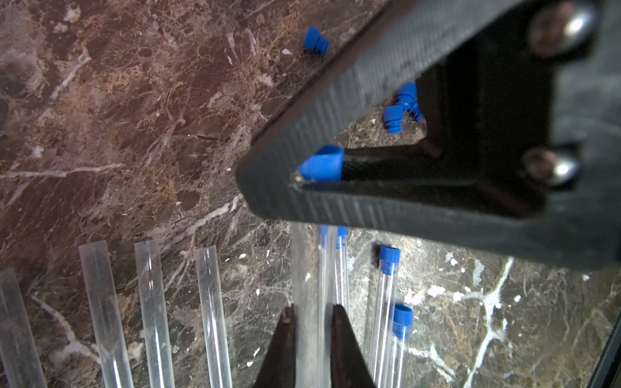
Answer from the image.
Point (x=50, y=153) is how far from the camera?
~174 mm.
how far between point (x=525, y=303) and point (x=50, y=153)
~411 mm.
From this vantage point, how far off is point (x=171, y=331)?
~176 mm.
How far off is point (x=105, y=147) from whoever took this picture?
~178 mm.
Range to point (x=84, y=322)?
~170 mm.
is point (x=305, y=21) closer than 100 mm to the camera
No.
